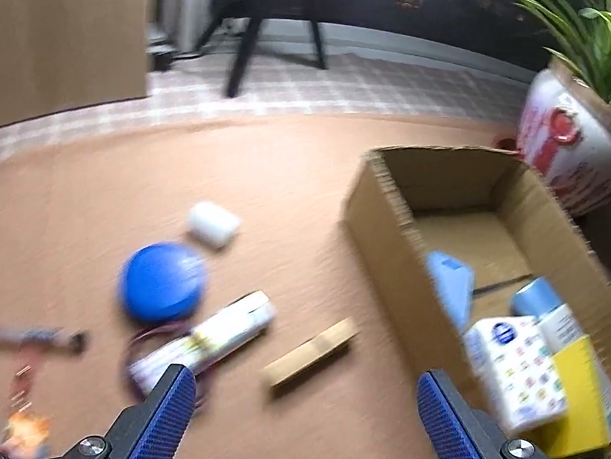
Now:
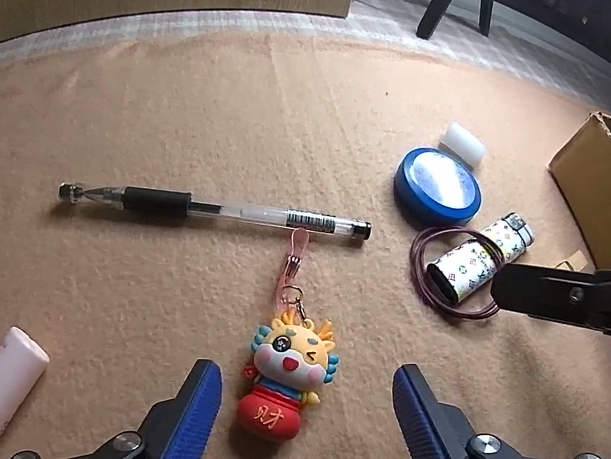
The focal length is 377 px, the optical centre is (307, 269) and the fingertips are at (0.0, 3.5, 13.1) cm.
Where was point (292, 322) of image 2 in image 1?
[18, 419]
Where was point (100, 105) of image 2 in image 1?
out of view
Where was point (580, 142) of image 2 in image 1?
[361, 187]
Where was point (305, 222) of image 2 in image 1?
[37, 338]
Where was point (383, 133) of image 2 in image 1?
[128, 233]
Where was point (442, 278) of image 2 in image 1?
[139, 378]
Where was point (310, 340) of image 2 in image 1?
[23, 432]
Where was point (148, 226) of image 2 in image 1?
out of view
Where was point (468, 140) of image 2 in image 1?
[213, 221]
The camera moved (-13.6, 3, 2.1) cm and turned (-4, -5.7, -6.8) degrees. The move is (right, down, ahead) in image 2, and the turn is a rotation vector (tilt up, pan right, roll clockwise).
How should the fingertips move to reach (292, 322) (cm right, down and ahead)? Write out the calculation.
Same point in image 1: (18, 419)
Lens distortion: too large to triangulate
Depth by eye ≈ 13.9 cm
Right of the camera = (x − centre x) × depth ÷ focal length = (292 − 307) × 13.9 ÷ 377 = -0.6 cm
Down from the camera = (y − centre y) × depth ÷ focal length = (322 − 269) × 13.9 ÷ 377 = 2.0 cm
Offset = (right, down, depth) − fingertips = (-0.6, 2.0, 13.9) − (0.0, 3.5, 13.1) = (-0.6, -1.5, 0.8) cm
Would the fingertips close on that exact spot? maybe
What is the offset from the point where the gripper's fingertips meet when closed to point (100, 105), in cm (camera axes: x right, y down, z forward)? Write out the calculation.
Same point in image 1: out of view, so can't triangulate
Depth by eye ≈ 18.3 cm
Right of the camera ≈ -12.2 cm
Down from the camera ≈ -9.7 cm
Offset = (right, down, depth) − fingertips = (-12.2, -9.7, 18.3) − (0.0, 3.5, 13.1) = (-12.2, -13.2, 5.2) cm
Would the fingertips close on that exact spot? no
